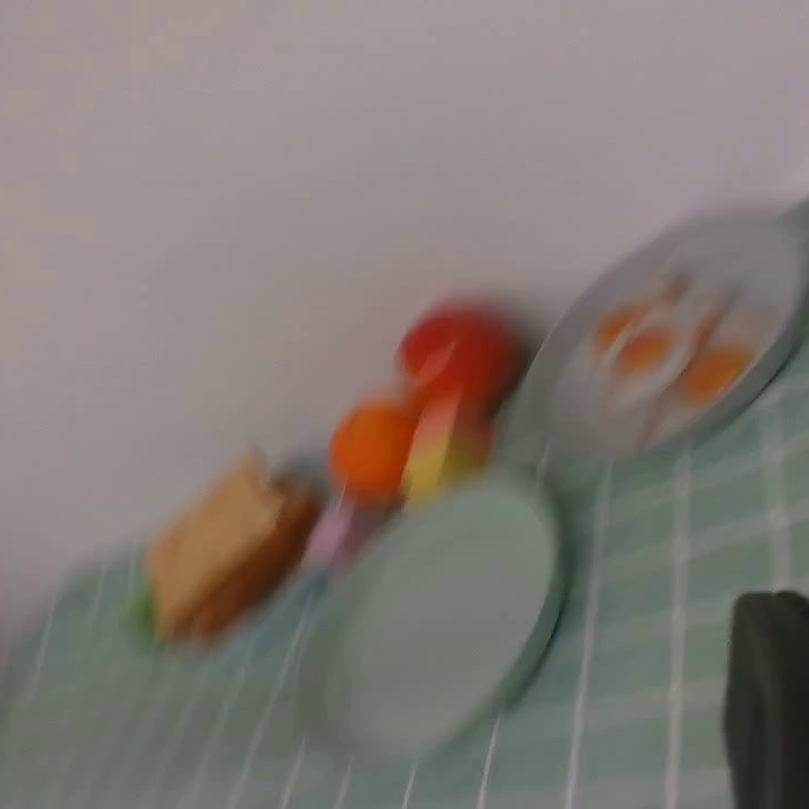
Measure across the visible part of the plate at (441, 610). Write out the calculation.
Actual size ≈ 17.6 cm
Edges: (328, 744), (548, 506)
Size in pixels = √((548 − 328)² + (744 − 506)²) = 324 px
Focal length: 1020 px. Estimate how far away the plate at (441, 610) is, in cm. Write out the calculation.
Depth = focal length × actual size ÷ size in pixels = 1020 × 17.6 ÷ 324 = 55.4 cm
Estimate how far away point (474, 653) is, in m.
0.517
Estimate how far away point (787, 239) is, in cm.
53.3
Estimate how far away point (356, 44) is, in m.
0.556
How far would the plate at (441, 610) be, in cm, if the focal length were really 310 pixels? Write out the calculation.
Depth = focal length × actual size ÷ size in pixels = 310 × 17.6 ÷ 324 = 16.8 cm
